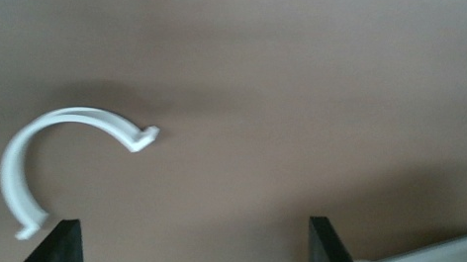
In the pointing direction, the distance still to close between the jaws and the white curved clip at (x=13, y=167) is 10 in.
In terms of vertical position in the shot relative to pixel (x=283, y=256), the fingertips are further up.
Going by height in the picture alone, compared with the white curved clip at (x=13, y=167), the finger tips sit lower.
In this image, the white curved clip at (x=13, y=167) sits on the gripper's left.
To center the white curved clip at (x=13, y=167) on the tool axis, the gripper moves 8 in to the left and 2 in down.
